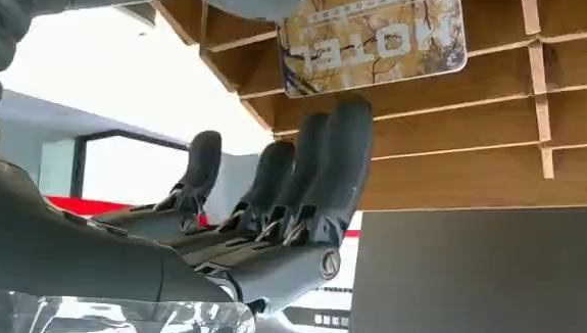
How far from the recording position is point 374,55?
0.12 meters

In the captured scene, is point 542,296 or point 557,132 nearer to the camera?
point 557,132

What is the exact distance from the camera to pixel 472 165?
19.6 centimetres

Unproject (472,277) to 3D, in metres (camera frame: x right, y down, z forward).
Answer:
(0.107, 0.067, 0.265)

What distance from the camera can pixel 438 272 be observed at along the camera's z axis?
0.28 metres

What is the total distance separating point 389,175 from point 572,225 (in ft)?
0.42

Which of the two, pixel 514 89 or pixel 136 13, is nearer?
pixel 514 89

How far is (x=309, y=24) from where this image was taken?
12.9cm

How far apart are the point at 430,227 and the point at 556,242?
73mm

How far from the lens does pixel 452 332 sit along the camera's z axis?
0.26 m

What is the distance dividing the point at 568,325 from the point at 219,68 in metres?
0.22

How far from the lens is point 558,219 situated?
0.851 ft

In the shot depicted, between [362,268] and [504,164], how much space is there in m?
0.14

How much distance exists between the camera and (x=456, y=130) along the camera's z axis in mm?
174

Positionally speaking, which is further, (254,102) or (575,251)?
(575,251)

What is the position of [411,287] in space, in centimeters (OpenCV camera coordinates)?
(7.4, 7.6, 27.8)

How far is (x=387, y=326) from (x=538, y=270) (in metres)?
0.09

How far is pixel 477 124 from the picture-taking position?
171 mm

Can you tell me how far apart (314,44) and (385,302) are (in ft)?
0.66

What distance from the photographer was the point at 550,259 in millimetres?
251

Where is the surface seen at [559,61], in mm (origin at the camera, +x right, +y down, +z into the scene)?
(86, -34, 138)
